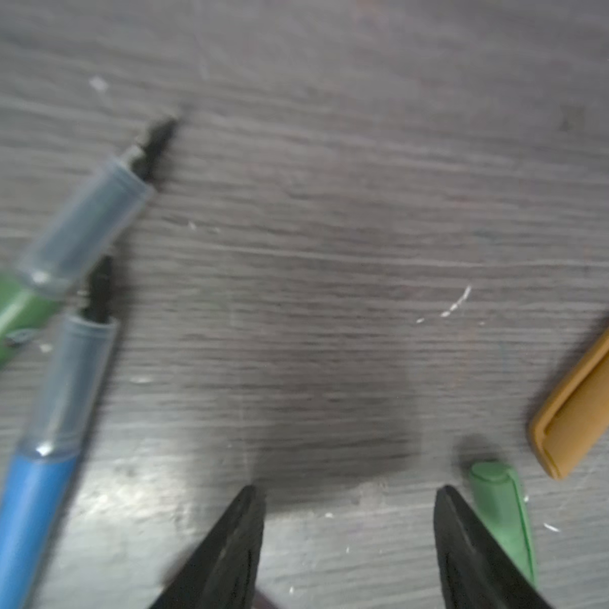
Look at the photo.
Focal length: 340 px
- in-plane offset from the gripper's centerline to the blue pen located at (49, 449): 2.7 inches to the left; 1.1 inches up
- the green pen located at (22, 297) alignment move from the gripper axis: 2.8 inches to the left; 2.3 inches up
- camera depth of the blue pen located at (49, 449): 3.0 inches
